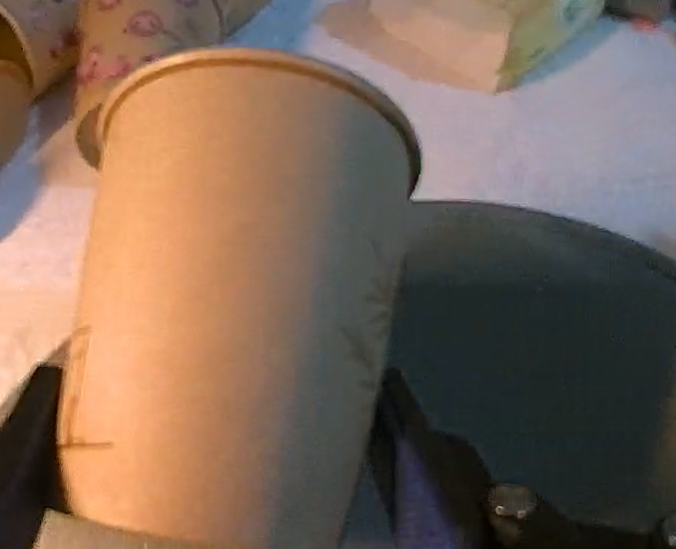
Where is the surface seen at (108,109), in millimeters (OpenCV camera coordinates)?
(-45, -33, 113)

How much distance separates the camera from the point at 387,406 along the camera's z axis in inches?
4.24

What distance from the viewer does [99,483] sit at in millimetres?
81

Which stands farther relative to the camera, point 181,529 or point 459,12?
point 459,12

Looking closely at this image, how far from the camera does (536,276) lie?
209mm

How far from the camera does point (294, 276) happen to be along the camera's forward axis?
95 millimetres

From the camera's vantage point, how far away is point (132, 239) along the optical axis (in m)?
0.096

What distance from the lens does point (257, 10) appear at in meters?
0.320

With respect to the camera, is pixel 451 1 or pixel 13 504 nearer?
pixel 13 504

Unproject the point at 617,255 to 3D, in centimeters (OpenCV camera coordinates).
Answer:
(10.7, -0.5, 21.5)

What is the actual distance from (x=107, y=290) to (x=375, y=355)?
47mm

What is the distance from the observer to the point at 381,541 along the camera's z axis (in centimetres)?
15.3

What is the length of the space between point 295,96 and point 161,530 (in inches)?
2.91

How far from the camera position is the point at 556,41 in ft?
0.935

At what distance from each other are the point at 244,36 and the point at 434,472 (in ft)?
0.957

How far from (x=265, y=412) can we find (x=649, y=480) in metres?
0.136

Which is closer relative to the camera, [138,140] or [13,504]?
[13,504]

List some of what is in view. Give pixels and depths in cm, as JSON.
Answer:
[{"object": "round grey mat", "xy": [615, 383], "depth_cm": 18.2}, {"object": "plain tan paper cup", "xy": [236, 283], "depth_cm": 9.1}]
